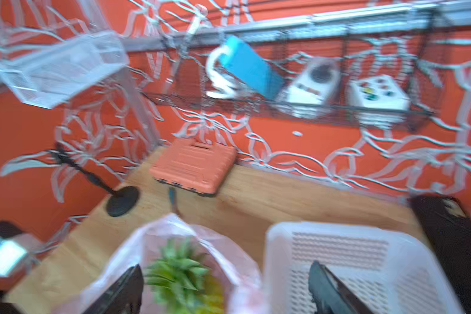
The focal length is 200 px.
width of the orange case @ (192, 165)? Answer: 17.4 cm
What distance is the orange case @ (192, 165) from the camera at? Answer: 66.3 cm
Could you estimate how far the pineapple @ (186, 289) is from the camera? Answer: 28.5 cm
